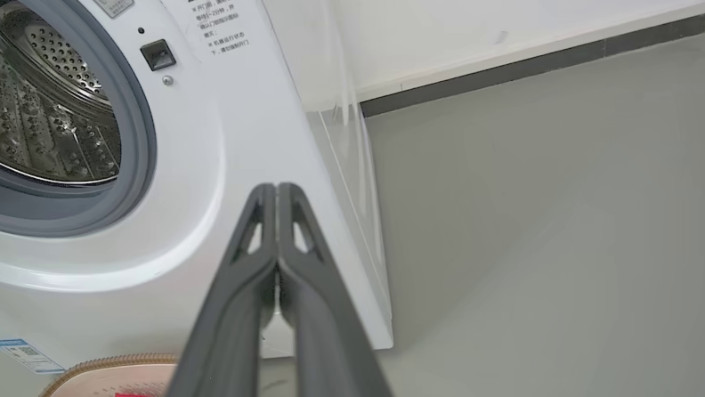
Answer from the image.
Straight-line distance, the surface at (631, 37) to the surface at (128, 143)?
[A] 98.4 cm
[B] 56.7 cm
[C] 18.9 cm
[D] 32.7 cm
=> [A]
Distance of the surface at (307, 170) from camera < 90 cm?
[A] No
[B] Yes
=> [B]
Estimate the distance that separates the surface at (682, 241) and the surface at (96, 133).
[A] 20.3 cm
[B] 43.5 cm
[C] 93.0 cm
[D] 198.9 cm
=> [C]
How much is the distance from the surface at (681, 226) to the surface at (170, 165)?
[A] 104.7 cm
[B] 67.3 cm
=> [B]
